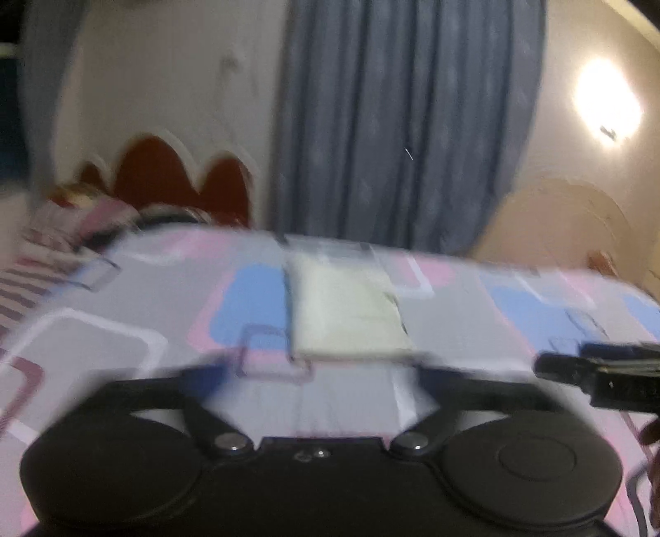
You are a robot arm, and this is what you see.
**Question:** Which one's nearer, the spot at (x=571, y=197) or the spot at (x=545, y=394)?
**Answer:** spot at (x=545, y=394)

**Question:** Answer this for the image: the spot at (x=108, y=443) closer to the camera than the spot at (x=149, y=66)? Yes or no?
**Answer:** yes

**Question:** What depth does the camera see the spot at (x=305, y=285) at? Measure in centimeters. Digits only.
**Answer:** 58

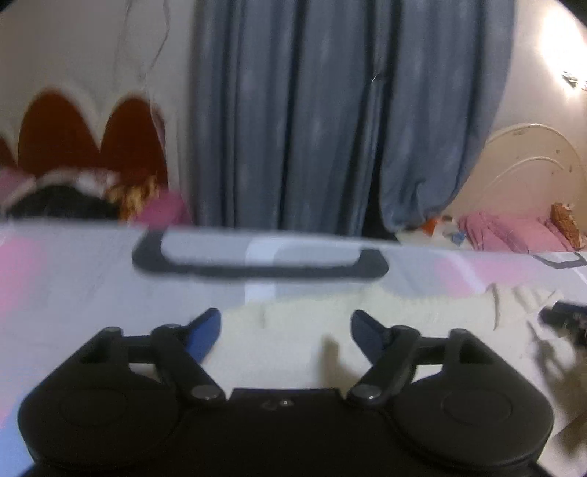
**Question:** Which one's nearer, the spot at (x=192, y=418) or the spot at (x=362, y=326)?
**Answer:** spot at (x=192, y=418)

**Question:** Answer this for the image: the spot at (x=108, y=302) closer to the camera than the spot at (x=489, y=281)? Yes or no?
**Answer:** yes

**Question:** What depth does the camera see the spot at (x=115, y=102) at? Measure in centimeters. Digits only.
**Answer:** 86

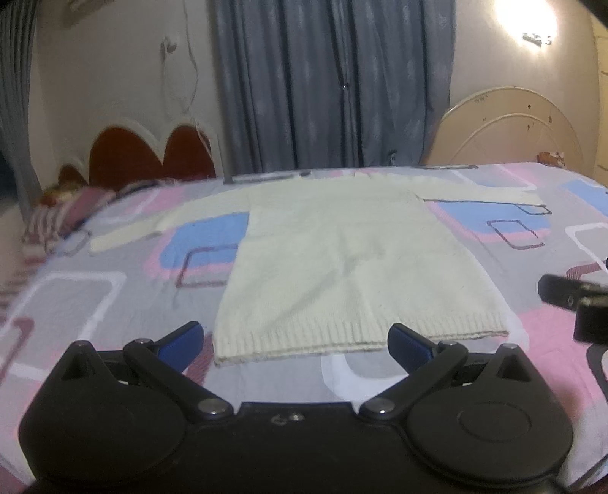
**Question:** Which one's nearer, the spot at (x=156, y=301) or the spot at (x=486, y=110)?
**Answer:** spot at (x=156, y=301)

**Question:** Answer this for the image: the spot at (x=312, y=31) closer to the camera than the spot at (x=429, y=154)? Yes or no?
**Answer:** yes

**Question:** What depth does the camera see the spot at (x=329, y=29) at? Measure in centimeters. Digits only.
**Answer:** 115

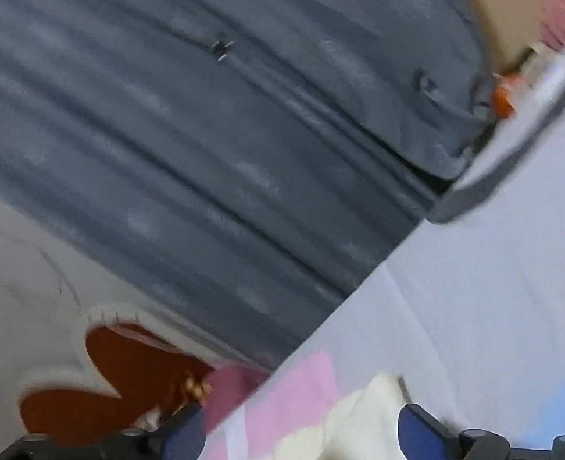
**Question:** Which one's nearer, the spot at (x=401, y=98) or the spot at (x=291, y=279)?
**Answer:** spot at (x=401, y=98)

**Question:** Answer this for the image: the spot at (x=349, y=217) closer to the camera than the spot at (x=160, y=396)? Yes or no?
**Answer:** yes

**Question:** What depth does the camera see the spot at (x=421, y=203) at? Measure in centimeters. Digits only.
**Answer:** 109

